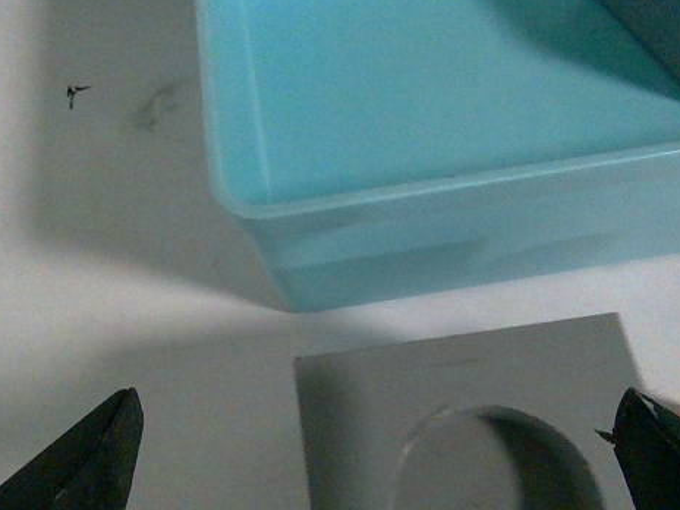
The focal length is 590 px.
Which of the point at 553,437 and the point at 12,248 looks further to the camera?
the point at 12,248

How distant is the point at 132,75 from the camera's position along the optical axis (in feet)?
1.014

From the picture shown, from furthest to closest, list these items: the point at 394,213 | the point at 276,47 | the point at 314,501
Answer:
1. the point at 276,47
2. the point at 394,213
3. the point at 314,501

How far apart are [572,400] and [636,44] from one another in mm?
235

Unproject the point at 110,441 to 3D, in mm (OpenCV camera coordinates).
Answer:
(-34, 28, 84)

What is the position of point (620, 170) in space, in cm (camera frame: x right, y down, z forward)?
(7.6, -2.3, 16.3)

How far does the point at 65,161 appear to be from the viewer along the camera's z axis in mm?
285

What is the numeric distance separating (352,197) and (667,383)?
16.7 cm

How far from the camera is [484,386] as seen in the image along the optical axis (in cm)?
15.3

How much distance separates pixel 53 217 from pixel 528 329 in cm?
22.1

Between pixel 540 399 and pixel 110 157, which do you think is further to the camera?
pixel 110 157

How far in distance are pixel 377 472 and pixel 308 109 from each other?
200mm

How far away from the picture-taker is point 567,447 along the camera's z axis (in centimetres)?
14.9

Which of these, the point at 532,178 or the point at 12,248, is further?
the point at 12,248

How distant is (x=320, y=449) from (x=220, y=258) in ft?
0.439

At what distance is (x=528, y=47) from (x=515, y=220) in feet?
0.548

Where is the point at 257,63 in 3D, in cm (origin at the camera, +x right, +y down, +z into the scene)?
(-4.4, -10.1, 31.0)

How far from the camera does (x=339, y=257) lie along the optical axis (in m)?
0.188

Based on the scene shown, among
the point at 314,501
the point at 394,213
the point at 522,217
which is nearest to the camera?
the point at 314,501

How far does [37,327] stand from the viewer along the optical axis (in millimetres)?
248

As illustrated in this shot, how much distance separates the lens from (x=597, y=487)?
0.467 ft

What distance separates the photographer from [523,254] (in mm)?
221

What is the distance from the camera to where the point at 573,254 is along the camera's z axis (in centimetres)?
23.3
